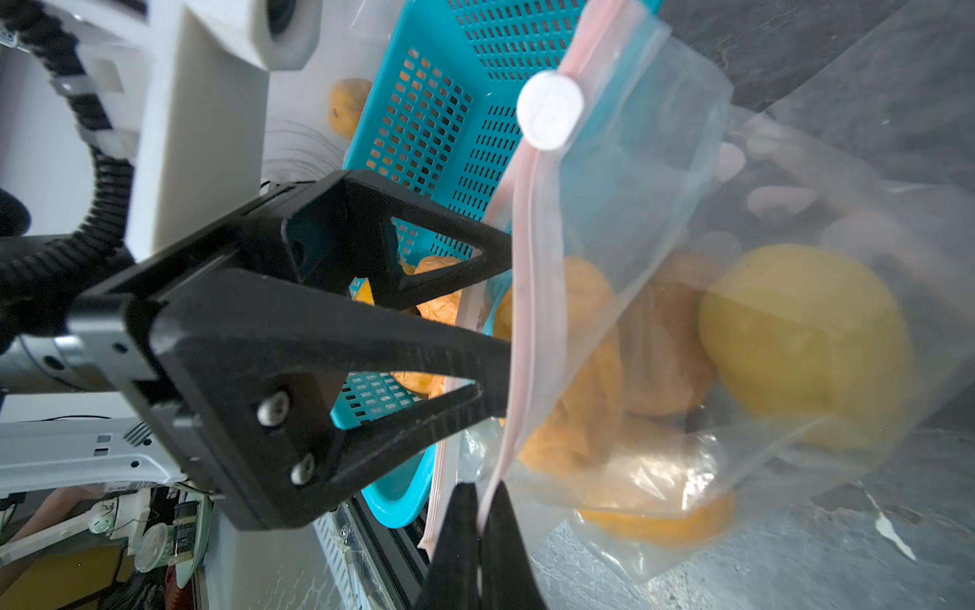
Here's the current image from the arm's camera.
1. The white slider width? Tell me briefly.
roughly 16 mm
